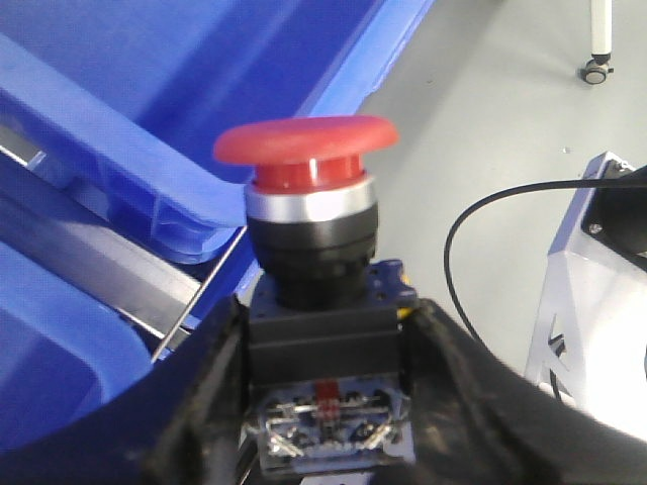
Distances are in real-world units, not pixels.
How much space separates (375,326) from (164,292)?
220mm

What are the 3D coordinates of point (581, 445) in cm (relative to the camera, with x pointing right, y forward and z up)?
(3.2, 6.2, -2.8)

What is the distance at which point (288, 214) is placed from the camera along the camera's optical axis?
0.315 feet

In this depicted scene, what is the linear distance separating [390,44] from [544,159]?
1328mm

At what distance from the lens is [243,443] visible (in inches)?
4.39

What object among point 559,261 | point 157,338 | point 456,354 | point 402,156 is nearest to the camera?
point 456,354

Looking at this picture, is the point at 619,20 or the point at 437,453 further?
the point at 619,20

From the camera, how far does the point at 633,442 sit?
0.208 feet

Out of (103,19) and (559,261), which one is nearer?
(103,19)

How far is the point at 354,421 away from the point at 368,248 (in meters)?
0.04

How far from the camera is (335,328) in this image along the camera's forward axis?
0.10 metres

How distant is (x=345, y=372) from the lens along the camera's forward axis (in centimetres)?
10.4

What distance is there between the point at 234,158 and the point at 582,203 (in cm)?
42.1

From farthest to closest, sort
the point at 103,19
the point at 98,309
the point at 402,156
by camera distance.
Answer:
the point at 402,156 → the point at 103,19 → the point at 98,309

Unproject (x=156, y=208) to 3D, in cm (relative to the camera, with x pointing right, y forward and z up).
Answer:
(-7.5, 22.2, 0.5)

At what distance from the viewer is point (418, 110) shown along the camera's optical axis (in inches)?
52.73

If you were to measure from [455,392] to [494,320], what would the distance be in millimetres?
1245

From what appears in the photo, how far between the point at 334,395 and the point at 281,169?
0.159ft

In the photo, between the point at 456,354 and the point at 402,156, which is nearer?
the point at 456,354

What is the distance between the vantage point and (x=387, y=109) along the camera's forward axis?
1.32 meters

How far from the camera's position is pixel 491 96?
1.41m

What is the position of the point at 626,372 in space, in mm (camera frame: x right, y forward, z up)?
(273, 452, -138)

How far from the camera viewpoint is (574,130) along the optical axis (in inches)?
56.99
